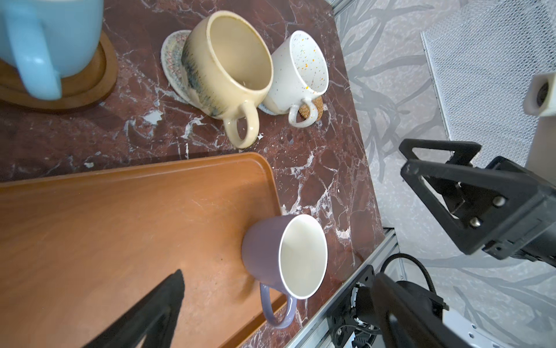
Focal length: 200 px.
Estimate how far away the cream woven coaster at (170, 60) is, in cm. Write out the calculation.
Physical size: about 8.5 cm
Edge pixels: (174, 32), (181, 97)
Apparent size = sqrt((181 - 174)^2 + (97 - 32)^2) = 65 px
Distance from the camera = focal length * physical size / apparent size = 200 * 8.5 / 65 = 26.2 cm
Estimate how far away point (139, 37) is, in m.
0.237
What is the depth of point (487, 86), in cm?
46.0
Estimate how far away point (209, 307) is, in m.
0.233
